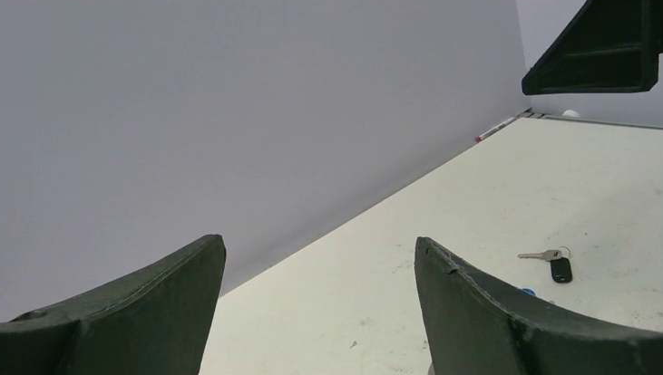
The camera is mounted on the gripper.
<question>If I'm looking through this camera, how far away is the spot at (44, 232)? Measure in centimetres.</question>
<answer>60.2cm.</answer>
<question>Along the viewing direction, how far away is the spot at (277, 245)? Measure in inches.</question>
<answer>31.0in.</answer>
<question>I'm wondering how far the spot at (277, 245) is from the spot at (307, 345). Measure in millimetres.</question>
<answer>287mm.</answer>
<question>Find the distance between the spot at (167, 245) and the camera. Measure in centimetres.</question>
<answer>69.3cm.</answer>
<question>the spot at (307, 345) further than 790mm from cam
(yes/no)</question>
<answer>No.</answer>
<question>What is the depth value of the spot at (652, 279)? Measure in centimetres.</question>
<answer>43.2cm.</answer>
